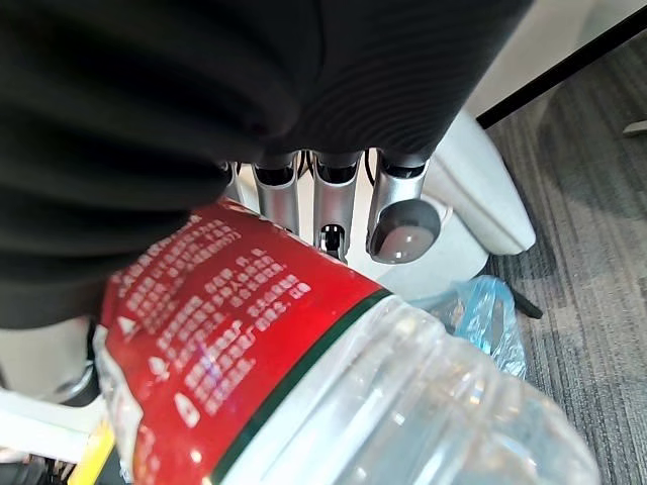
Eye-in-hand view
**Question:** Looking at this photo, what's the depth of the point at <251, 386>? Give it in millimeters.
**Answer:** 62

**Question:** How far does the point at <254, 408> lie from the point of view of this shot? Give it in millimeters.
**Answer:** 60

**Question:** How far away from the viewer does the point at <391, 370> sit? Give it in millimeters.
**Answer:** 65

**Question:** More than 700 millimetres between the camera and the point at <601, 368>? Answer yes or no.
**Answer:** no

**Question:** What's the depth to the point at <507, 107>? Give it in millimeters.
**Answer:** 911

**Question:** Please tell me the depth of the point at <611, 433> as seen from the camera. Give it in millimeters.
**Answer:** 414

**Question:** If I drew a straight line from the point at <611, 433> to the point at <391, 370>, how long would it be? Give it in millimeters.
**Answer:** 571

